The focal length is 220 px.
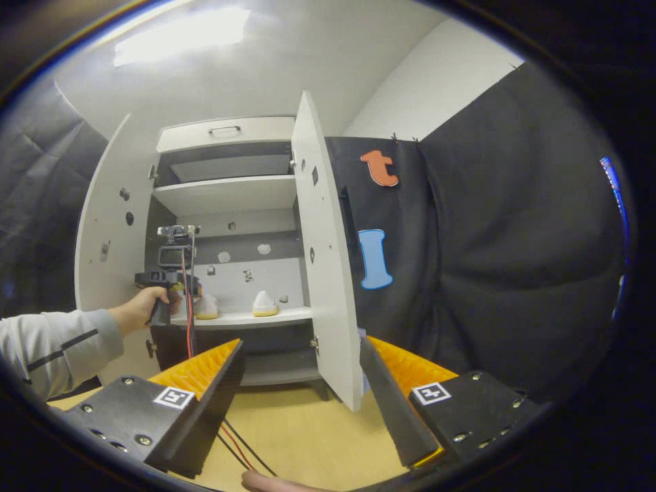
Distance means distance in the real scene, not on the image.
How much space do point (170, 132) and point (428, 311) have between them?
1525 mm

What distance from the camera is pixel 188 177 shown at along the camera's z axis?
76.6 cm

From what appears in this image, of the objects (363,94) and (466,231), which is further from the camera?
(363,94)

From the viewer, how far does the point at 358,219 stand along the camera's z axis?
1.028m

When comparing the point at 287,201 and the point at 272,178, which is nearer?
the point at 272,178

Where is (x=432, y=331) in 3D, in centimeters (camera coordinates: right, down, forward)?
(58.6, 51.5, 101.9)

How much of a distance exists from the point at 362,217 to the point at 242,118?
73.8cm

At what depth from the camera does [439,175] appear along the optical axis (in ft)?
3.688

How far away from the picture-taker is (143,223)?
48.3 centimetres

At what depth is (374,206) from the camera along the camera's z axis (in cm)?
107.9

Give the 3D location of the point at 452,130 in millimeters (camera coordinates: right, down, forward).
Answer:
(759, -762, 967)

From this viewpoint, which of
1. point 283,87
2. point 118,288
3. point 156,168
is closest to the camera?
point 118,288

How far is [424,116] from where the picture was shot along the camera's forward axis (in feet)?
3.862

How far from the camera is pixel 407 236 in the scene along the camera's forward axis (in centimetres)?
107.3

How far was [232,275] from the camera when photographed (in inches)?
32.24

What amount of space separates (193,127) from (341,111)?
1800mm

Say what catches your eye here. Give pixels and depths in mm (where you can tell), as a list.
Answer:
- floor [299, 437]
- cabinet [227, 195]: 713 mm
- cables [234, 441]

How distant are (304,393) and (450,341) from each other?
841 mm
